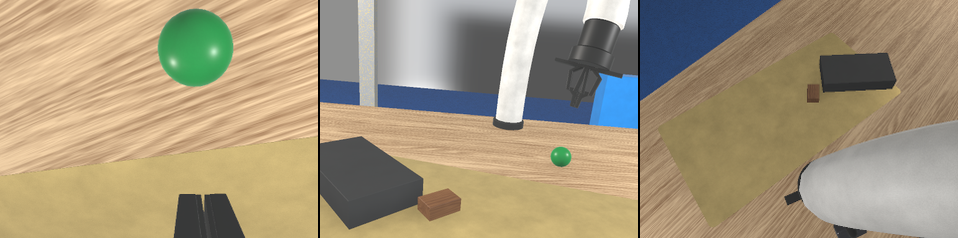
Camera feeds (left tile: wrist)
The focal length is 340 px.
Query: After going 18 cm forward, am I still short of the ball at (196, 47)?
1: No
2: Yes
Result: 1
